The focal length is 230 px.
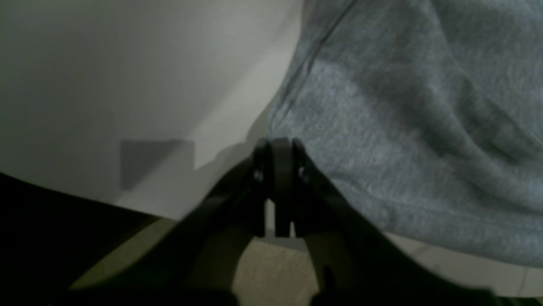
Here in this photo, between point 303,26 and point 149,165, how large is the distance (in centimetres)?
12.8

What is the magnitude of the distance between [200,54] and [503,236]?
8.70 inches

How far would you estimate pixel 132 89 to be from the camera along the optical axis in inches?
5.63

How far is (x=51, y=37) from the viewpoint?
14.0 cm

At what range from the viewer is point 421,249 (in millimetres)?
153

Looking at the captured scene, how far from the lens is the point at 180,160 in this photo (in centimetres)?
14.9

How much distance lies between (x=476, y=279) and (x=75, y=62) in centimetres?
29.9

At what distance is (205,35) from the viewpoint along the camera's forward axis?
5.28 inches

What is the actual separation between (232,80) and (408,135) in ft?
0.369

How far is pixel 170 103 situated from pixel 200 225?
10.4 cm

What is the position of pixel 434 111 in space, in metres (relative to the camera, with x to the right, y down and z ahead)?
(0.090, -0.025, 0.131)

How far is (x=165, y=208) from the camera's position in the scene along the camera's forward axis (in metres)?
0.156

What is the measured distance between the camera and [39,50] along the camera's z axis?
0.142 meters

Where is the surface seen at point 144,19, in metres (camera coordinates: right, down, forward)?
(-0.077, -0.080, 0.135)

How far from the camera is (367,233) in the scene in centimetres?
6.2

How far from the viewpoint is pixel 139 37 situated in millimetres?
137

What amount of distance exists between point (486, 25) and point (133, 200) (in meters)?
0.239

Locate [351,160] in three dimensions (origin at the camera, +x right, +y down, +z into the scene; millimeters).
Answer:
(46, 3, 142)
